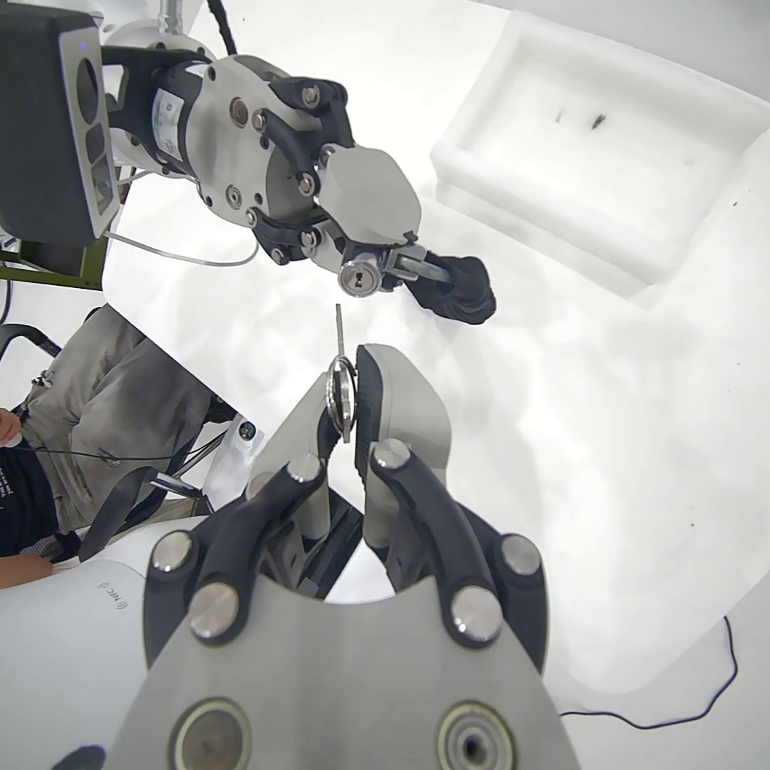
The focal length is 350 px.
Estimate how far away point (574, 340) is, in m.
0.361
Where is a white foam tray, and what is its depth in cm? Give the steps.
Location: (547, 219)
Edge pixels: (541, 252), (646, 53)
Apparent span = sqrt((646 - 541)^2 + (252 - 53)^2) = 225 px
True span ≈ 20.1 cm
Depth = focal length * true span / apparent span = 350 * 20.1 / 225 = 31.3 cm
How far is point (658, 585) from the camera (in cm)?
34.2
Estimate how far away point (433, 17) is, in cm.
38.6
